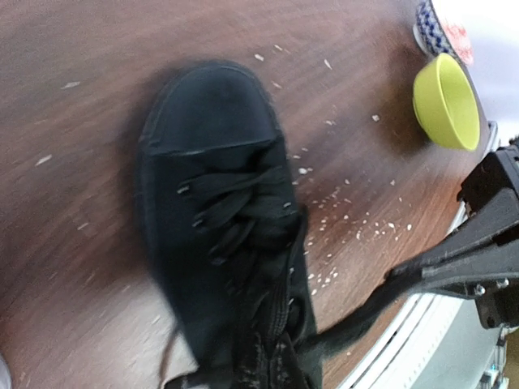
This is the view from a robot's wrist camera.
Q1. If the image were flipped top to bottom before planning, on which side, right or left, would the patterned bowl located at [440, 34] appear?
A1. right

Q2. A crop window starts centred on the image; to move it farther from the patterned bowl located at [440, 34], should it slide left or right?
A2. left

